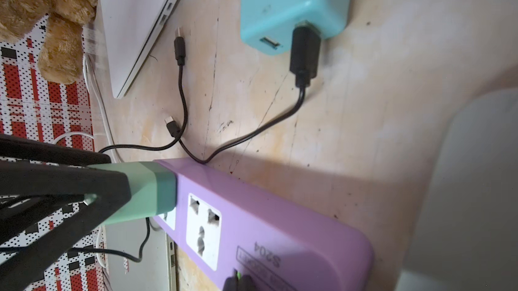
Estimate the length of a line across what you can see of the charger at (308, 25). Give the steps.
Physical size ≈ 4.3 cm
Opposite edges: (240, 25), (345, 25)
Size in pixels = 345 − 240 = 105 px
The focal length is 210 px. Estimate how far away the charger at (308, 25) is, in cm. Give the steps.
Depth = focal length × physical size / size in pixels = 210 × 4.3 / 105 = 8.6 cm
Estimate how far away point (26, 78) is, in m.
0.482
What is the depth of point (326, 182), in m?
0.097
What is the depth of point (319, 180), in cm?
10.0
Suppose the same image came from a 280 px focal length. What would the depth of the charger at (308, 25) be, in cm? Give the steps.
Depth = focal length × physical size / size in pixels = 280 × 4.3 / 105 = 11.5 cm
